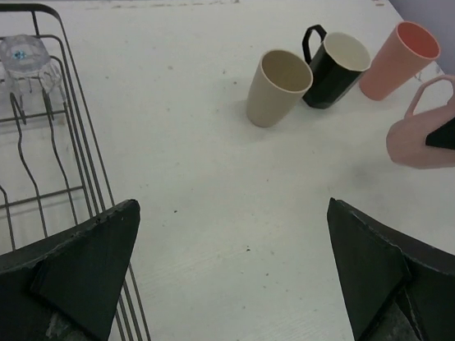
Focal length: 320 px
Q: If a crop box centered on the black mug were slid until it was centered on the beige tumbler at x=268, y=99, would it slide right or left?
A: left
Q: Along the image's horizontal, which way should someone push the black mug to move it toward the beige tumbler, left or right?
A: left
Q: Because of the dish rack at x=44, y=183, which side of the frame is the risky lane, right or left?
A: left
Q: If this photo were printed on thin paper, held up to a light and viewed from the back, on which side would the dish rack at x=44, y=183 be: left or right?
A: right
